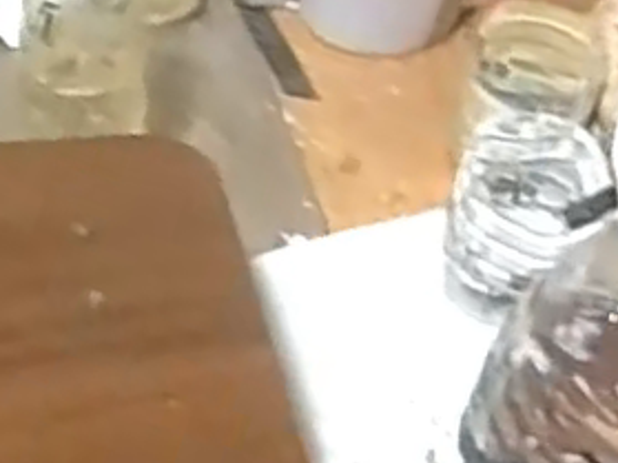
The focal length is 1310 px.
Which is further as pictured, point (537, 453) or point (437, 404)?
point (437, 404)

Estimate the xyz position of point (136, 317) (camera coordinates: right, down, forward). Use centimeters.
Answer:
(-5.8, 2.9, 43.5)

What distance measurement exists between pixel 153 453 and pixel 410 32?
14.62 inches

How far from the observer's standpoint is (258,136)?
0.663 metres

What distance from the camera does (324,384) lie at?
0.562m

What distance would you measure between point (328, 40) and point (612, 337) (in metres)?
0.303

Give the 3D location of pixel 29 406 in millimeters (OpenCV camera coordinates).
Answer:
(-87, 54, 403)

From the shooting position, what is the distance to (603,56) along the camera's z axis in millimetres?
634

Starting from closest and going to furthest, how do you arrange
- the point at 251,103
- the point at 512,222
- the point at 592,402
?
the point at 592,402
the point at 512,222
the point at 251,103

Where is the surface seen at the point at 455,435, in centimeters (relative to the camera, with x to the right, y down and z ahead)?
(6.0, 8.4, 55.0)

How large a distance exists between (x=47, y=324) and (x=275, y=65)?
0.307 meters

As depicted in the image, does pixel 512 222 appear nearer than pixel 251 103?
Yes

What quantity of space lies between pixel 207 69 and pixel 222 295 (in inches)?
10.57

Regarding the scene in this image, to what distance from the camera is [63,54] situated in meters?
0.555

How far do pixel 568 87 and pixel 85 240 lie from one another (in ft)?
0.842

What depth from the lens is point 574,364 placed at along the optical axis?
46.6 centimetres

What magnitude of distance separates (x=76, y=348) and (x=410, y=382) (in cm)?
19.0

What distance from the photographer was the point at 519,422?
0.492 meters

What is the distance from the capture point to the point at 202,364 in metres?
0.423

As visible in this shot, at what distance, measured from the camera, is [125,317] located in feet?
1.423

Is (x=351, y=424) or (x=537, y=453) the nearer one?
(x=537, y=453)

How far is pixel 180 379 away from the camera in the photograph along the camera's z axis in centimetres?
41.8

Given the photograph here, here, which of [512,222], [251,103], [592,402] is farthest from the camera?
[251,103]
